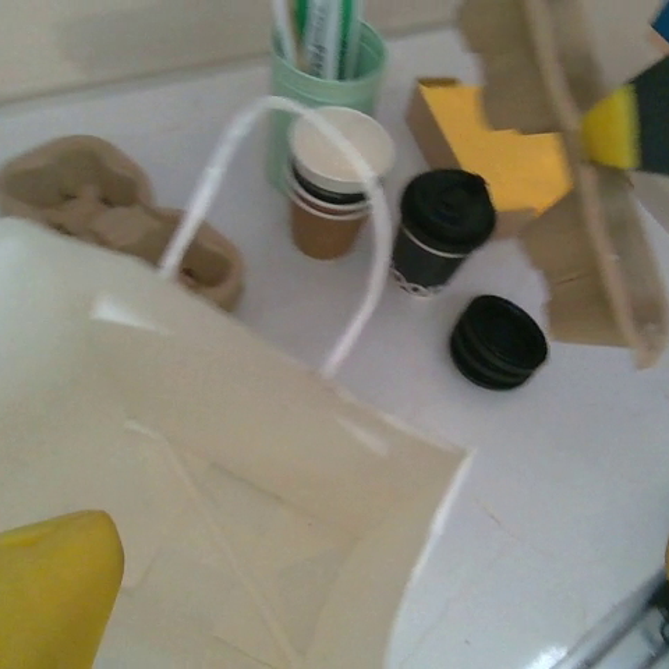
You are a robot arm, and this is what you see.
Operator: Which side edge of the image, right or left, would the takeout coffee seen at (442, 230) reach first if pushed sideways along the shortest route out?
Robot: right
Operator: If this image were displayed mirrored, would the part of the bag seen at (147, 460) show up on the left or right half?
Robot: right
